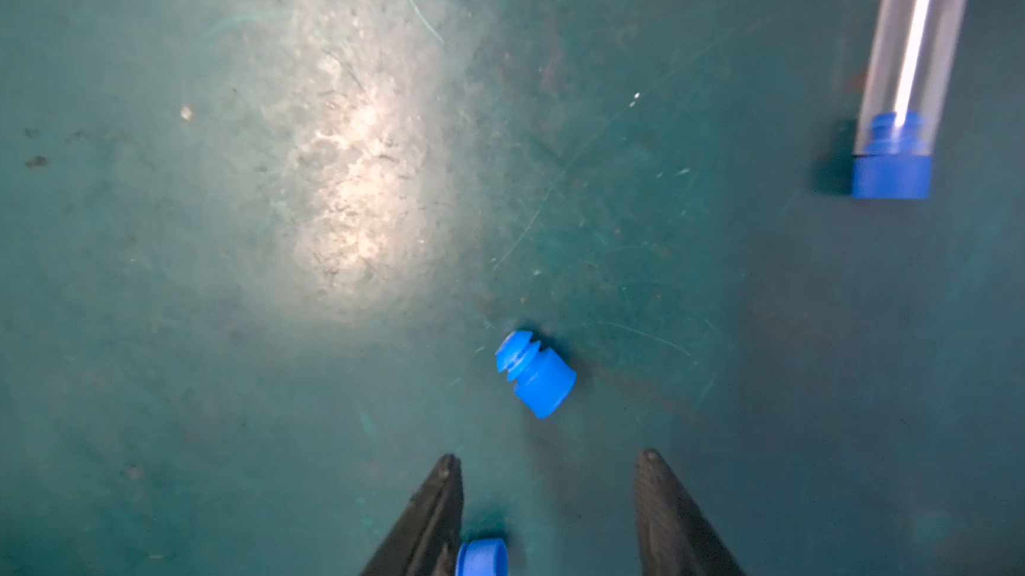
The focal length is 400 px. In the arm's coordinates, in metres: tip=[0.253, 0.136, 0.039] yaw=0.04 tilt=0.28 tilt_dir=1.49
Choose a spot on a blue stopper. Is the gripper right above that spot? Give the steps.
Blue stopper: pixel (541, 374)
Going straight down, the gripper lands at: (539, 421)
Offset right in the picture ≈ 0.001 m
Offset up in the picture ≈ 0.014 m
Picture right, in the arm's axes = (cos(yaw), sin(yaw)) = (cos(0.04), sin(0.04)) = (0.999, 0.040)
Picture up, in the arm's axes = (-sin(yaw), cos(yaw)) = (-0.040, 0.999)
Move = offset right × picture right + offset up × picture up = 0.001 × (0.999, 0.040) + 0.014 × (-0.040, 0.999) = (0.000, 0.014) m
Goal = tip + move = (0.253, 0.136) + (0.000, 0.014) = (0.253, 0.150) m
Distance to move = √(0.000² + 0.014²) = 0.014 m
Lined up (within 0.02 m)? 0.014 < 0.02, so yes
